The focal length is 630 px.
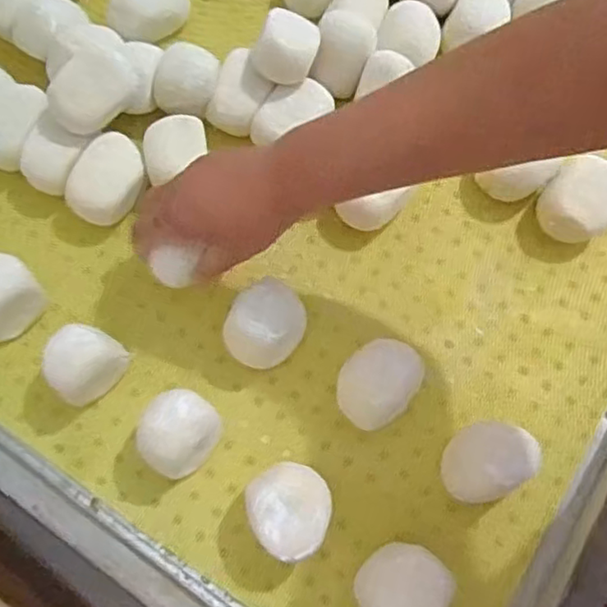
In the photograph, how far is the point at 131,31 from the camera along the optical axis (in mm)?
555

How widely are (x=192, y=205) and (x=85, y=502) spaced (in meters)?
0.229

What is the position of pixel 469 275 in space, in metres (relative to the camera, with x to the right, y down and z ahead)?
(0.138, -0.023, 0.544)

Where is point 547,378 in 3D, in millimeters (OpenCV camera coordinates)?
(190, 59, 515)

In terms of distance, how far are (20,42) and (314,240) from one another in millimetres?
314

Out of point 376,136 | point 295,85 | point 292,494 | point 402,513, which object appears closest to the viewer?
point 376,136

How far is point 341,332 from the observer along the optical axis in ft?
1.685

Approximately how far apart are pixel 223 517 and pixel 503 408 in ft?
0.754

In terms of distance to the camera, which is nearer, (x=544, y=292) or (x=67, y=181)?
(x=67, y=181)

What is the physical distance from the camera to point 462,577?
45.8 centimetres

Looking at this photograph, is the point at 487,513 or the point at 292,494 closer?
the point at 292,494

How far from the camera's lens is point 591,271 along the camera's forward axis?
55.1 centimetres

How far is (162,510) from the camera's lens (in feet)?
1.475

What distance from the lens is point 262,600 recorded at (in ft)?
1.434

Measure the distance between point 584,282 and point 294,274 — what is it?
0.794 feet

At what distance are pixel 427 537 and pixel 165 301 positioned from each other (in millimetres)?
267

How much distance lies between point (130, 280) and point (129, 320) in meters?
0.039

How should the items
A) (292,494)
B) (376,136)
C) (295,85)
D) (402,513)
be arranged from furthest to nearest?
(295,85) → (402,513) → (292,494) → (376,136)

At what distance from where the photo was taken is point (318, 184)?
14.39 inches

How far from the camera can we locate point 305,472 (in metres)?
0.437

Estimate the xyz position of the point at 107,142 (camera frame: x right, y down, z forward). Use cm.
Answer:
(-15.9, -13.0, 50.0)

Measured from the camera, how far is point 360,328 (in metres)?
0.516

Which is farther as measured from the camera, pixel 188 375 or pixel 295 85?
pixel 295 85
